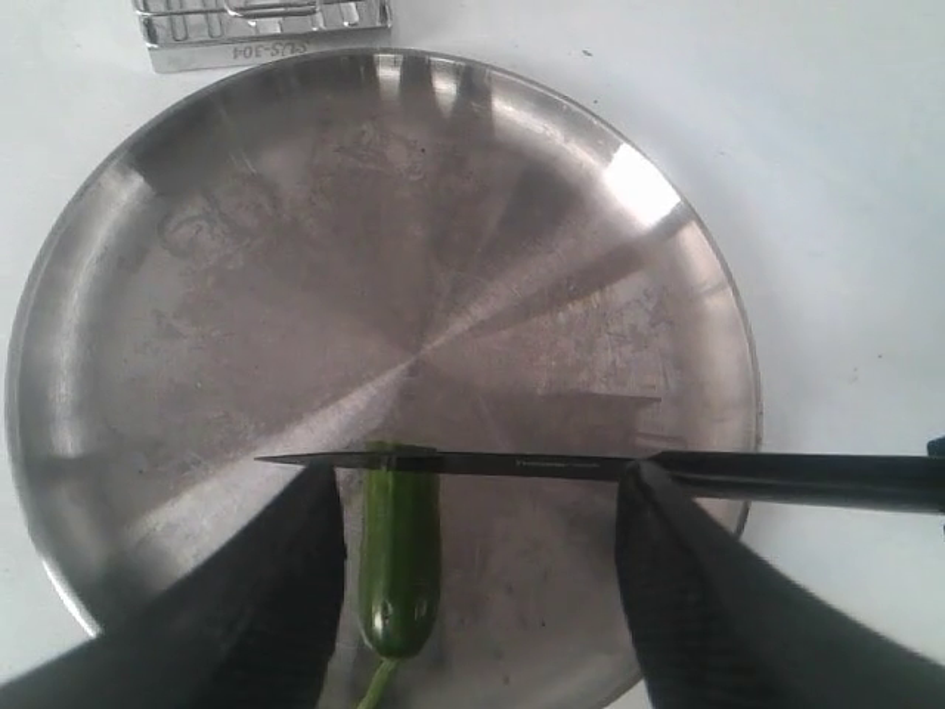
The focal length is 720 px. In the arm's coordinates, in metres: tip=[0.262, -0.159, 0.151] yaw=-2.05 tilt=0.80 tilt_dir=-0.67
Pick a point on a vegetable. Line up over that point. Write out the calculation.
Vegetable: at (400, 567)
Spot straight below the gripper: (400, 578)
Gap right in the picture ≈ 0.000 m
Gap up in the picture ≈ 0.003 m
Picture right, in the arm's axes = (cos(yaw), sin(yaw)) = (cos(-2.05), sin(-2.05)) = (-0.461, -0.887)
Picture up, in the arm's axes = (-sin(yaw), cos(yaw)) = (0.887, -0.461)
Move = gap right × picture right + gap up × picture up = 0.000 × (-0.461, -0.887) + 0.003 × (0.887, -0.461) = (0.003, -0.001) m
Target = tip + move = (0.262, -0.159) + (0.003, -0.001) = (0.265, -0.160) m
Distance to move = √(0.003² + (-0.001)²) = 0.003 m
Lined up before moving (within 0.02 m)? 0.003 < 0.02, so yes
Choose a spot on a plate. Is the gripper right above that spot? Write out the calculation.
Plate: at (179, 207)
Spot straight below the gripper: (400, 578)
Gap right in the picture ≈ -0.089 m
Gap up in the picture ≈ 0.134 m
Picture right, in the arm's axes = (cos(yaw), sin(yaw)) = (cos(-2.05), sin(-2.05)) = (-0.461, -0.887)
Picture up, in the arm's axes = (-sin(yaw), cos(yaw)) = (0.887, -0.461)
Move = gap right × picture right + gap up × picture up = -0.089 × (-0.461, -0.887) + 0.134 × (0.887, -0.461) = (0.160, 0.017) m
Target = tip + move = (0.262, -0.159) + (0.160, 0.017) = (0.422, -0.142) m
Distance to move = √(0.160² + 0.017²) = 0.161 m
Lined up (within 0.02 m)? 0.161 ≥ 0.02, so no
